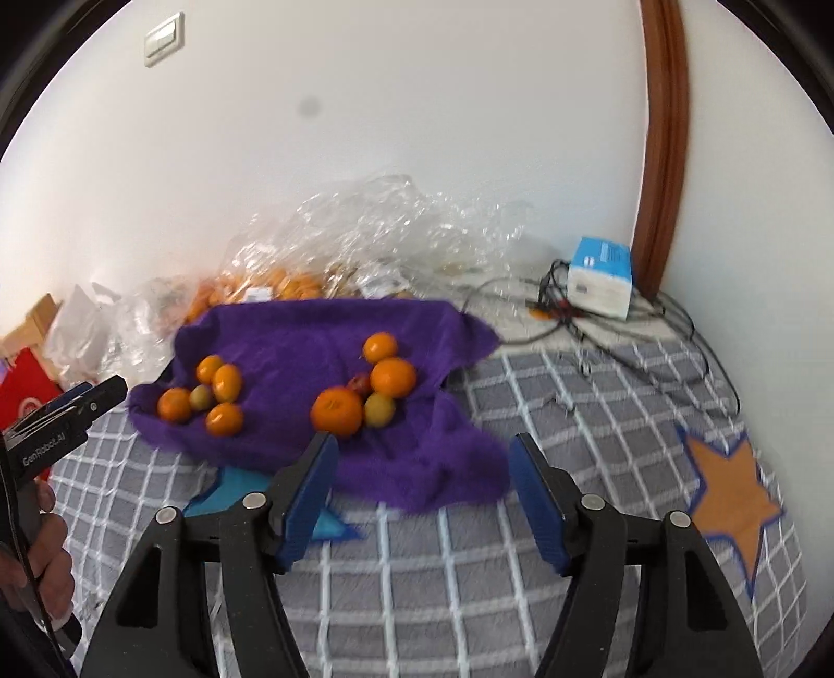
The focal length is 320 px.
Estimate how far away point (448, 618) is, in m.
0.153
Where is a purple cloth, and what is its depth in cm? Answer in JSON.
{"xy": [323, 334], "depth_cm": 36.7}
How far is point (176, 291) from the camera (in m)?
0.390
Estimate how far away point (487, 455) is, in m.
0.215
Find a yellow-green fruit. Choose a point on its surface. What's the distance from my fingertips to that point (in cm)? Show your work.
Where the fingertips would meet: at (426, 443), depth ≈ 12.9 cm
Yellow-green fruit: at (379, 410), depth ≈ 25.9 cm
Forward = object depth - fingertip depth = 25.9 - 12.9 = 13.0 cm
Right of the fingertips ≈ -3.7 cm
Down from the fingertips ≈ 0.9 cm
Straight-line distance = √(forward² + right² + down²) = √(13.0² + (-3.7)² + 0.9²) = 13.5 cm
